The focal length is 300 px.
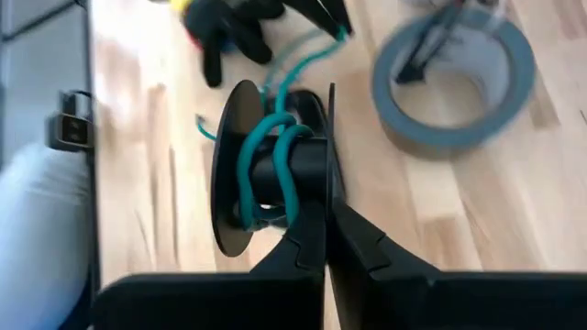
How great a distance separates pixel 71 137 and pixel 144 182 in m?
0.124

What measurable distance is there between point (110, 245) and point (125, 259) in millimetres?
34

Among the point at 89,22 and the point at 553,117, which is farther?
the point at 89,22

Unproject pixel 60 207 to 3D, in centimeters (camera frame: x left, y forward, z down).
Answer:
(39.4, 50.0, 7.6)

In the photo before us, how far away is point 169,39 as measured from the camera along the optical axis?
418 mm

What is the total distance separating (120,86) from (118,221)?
0.198 meters

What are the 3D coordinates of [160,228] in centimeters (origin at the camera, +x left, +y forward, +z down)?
(16.6, 37.6, 8.3)

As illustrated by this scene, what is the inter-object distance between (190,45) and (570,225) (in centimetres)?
44.9

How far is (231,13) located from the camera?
338 mm

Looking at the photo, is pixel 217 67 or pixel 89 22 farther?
pixel 89 22

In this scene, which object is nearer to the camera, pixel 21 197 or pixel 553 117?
pixel 553 117

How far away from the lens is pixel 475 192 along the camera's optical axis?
0.260 meters

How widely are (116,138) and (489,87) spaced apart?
17.73 inches

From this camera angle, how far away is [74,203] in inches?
20.42

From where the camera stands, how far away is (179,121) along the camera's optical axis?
1.278ft

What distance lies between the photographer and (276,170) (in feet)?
0.355

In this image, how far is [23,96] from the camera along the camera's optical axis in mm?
1870

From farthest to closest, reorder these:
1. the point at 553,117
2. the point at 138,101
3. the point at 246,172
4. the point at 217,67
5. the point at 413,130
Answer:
1. the point at 138,101
2. the point at 217,67
3. the point at 553,117
4. the point at 413,130
5. the point at 246,172

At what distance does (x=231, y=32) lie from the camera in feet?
1.099

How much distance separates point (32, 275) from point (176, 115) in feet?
1.376

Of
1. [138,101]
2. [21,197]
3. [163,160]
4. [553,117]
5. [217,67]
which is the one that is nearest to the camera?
[553,117]

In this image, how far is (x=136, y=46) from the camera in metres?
0.440

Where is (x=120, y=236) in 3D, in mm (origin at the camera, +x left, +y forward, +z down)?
(231, 398, 99)
